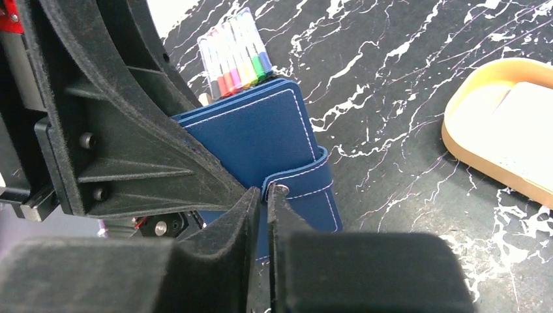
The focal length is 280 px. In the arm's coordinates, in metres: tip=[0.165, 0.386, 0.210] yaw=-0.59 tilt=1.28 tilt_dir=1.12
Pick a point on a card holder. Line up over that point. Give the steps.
Card holder: pixel (252, 130)
Going straight down, the gripper lands at: (339, 232)
Error right in the picture: about 0.008 m (measured parallel to the ground, though from here the point appears left of the landing spot)
Error up in the picture: about 0.024 m
Picture right, in the arm's axes = (cos(yaw), sin(yaw)) = (cos(-0.59), sin(-0.59)) = (0.831, -0.556)
Picture up, in the arm's axes = (-sin(yaw), cos(yaw)) = (0.556, 0.831)
Move = error right * picture right + error up * picture up = 0.008 * (0.831, -0.556) + 0.024 * (0.556, 0.831) = (0.020, 0.015) m
New position = tip + move = (0.165, 0.386) + (0.020, 0.015) = (0.185, 0.401) m
Length of the move = sqrt(0.020^2 + 0.015^2) = 0.025 m
Lined up before moving (within 0.02 m)? 0.025 >= 0.02, so no
